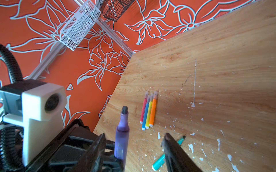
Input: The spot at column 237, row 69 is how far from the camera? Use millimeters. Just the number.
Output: 255
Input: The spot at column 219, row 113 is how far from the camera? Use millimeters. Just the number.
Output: 236
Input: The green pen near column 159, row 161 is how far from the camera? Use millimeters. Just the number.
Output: 264
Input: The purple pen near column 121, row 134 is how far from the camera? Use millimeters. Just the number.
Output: 101
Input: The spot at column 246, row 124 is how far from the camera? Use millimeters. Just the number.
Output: 197
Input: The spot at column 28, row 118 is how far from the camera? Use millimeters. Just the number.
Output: 98
